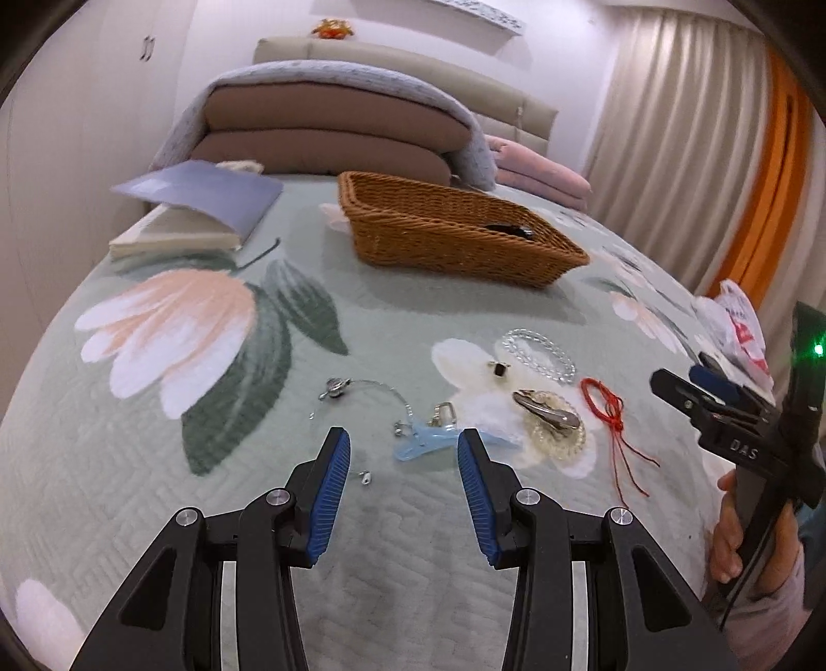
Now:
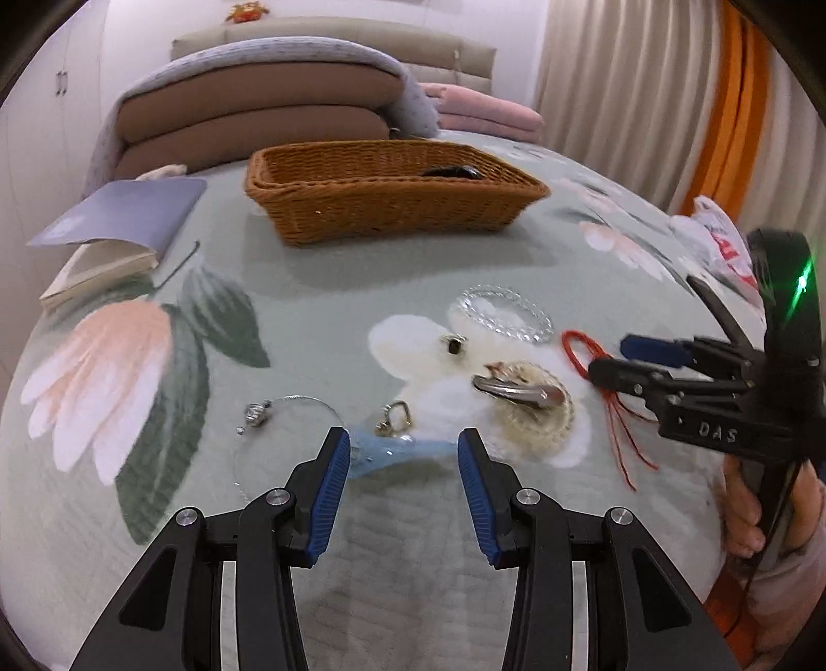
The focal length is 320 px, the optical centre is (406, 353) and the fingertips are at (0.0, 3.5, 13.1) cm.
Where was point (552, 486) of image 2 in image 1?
[561, 490]
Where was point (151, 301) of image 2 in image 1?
[234, 276]
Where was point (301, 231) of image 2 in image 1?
[378, 253]
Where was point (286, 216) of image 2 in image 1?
[370, 237]
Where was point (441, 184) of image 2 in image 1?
[503, 238]
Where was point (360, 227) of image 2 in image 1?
[428, 261]
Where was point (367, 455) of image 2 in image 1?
[421, 441]
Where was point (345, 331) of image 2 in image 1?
[412, 341]
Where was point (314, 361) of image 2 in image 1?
[386, 358]
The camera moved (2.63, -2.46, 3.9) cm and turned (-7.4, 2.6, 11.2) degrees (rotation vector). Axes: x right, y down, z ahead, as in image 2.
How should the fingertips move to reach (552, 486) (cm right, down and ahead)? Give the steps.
In image 1: (561, 490)
Lens distortion: large, but it has little effect on this depth
With the camera's turn undone = (561, 490) rotated by (7.4, -2.6, -11.2) degrees = (556, 413)
Parallax in y = 413 - 486 = -73 px
Pixels from centre = 413 - 353 = 60 px
Depth = (focal length · move down - pixels from centre · move ahead) / parallax = (320 · (-2.46) - 60 · 3.9) / (-73) = (-787.2 - 234) / (-73) = -1021.2 / (-73) = 14.0 cm
Right of the camera ≈ 7.4 cm
Down from the camera ≈ 6.8 cm
Offset = (right, down, depth) - fingertips = (7.4, 6.8, 14.0) - (0.0, 3.5, 13.1) = (7.4, 3.3, 0.9) cm
Between the fingers? no
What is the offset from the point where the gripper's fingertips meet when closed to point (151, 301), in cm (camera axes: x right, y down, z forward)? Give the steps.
In image 1: (234, 276)
Lens distortion: too large to triangulate
Depth ≈ 19.0 cm
Right of the camera ≈ -20.2 cm
Down from the camera ≈ -4.1 cm
Offset = (right, down, depth) - fingertips = (-20.2, -4.1, 19.0) - (0.0, 3.5, 13.1) = (-20.2, -7.6, 5.9) cm
Between the fingers? no
